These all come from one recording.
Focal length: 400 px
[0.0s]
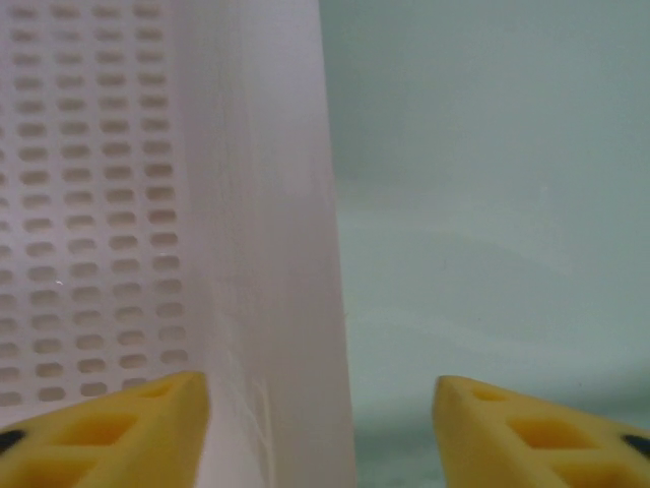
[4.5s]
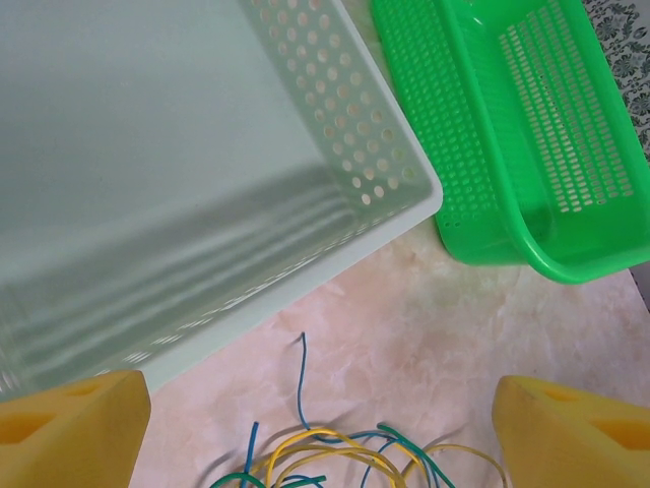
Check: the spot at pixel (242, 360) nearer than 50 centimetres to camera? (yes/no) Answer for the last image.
yes
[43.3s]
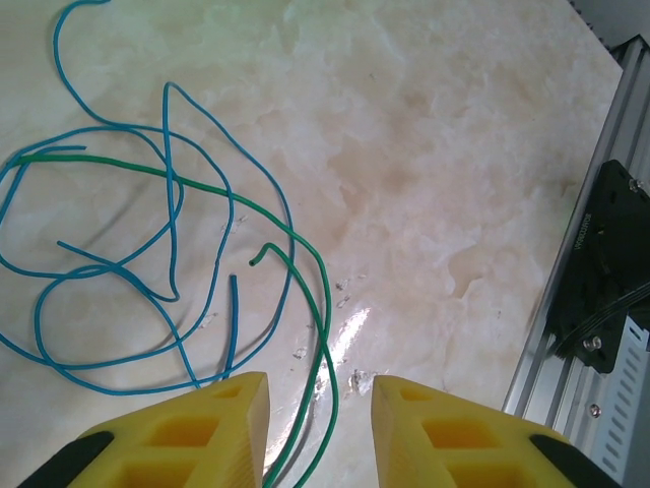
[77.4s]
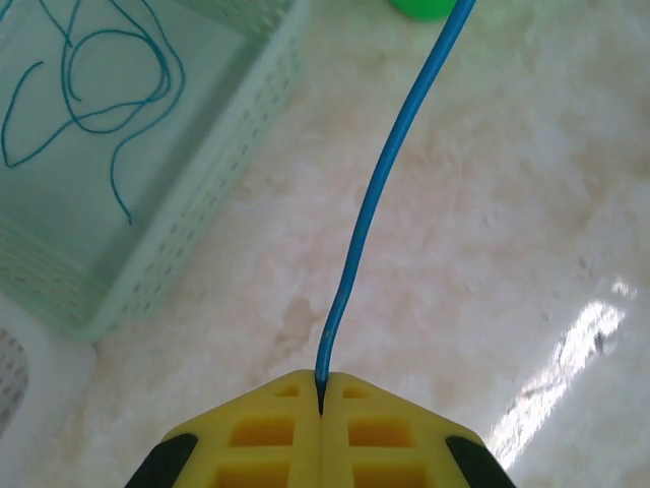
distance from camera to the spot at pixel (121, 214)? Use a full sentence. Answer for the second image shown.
The camera sees the spot at pixel (121, 214) at a depth of 23.4 centimetres.
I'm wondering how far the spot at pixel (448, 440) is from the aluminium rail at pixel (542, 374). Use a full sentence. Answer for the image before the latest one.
The distance of the aluminium rail at pixel (542, 374) from the spot at pixel (448, 440) is about 26.4 centimetres.
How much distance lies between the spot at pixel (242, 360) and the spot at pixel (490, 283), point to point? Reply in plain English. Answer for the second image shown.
Straight-line distance, the spot at pixel (242, 360) to the spot at pixel (490, 283): 26.0 centimetres.
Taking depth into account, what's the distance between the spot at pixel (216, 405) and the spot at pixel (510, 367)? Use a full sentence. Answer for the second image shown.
The distance of the spot at pixel (216, 405) from the spot at pixel (510, 367) is about 27.6 centimetres.
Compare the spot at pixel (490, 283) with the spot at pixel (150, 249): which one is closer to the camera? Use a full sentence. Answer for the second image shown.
Of the spot at pixel (490, 283) and the spot at pixel (150, 249), nearest the camera position is the spot at pixel (150, 249).
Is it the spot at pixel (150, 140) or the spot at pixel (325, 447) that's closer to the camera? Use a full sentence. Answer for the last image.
Of the spot at pixel (150, 140) and the spot at pixel (325, 447), the lower depth value goes to the spot at pixel (325, 447).
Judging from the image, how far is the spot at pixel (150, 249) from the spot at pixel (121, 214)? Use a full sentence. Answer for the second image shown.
The estimated distance from the spot at pixel (121, 214) to the spot at pixel (150, 249) is 2.6 centimetres.
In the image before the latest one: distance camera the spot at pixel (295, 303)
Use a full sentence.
Relative to the camera, the spot at pixel (295, 303) sits at a depth of 22.1 centimetres.
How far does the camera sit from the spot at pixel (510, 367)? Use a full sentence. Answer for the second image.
Along the camera's viewing axis, the spot at pixel (510, 367) is 37.0 centimetres out.
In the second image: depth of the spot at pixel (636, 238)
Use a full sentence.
Relative to the camera, the spot at pixel (636, 238) sits at a depth of 39.3 centimetres.
